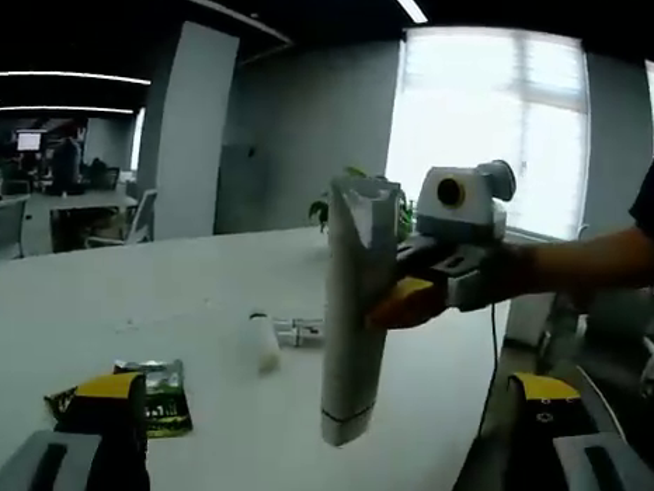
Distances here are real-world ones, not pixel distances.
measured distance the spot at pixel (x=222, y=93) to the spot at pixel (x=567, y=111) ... 3.37 metres
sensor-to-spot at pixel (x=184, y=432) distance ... 0.28 metres
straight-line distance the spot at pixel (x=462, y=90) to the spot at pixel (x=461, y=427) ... 2.63 metres
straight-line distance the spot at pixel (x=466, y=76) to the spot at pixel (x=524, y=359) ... 2.44 metres
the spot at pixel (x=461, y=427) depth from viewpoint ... 0.34 metres
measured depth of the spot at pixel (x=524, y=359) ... 1.87 metres
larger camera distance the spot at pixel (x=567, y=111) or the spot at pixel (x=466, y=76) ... the spot at pixel (x=466, y=76)
